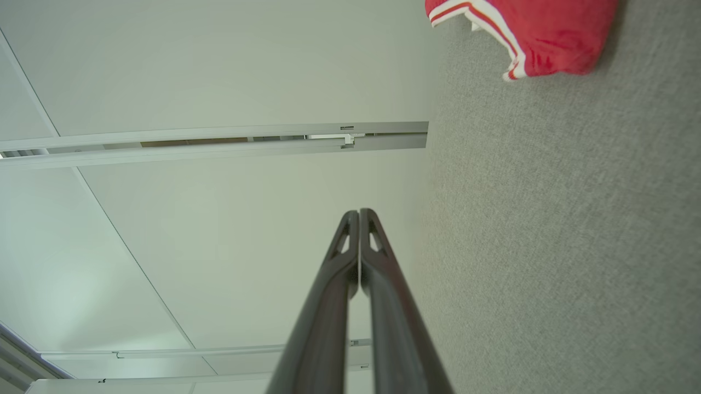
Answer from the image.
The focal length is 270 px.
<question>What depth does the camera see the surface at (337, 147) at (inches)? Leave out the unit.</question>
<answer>29.0</answer>
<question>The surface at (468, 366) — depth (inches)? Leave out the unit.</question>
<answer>11.1</answer>
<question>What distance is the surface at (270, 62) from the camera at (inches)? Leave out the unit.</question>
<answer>24.5</answer>
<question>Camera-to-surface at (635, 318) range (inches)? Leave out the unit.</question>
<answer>4.6</answer>
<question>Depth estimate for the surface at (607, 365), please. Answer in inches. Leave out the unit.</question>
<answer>5.1</answer>
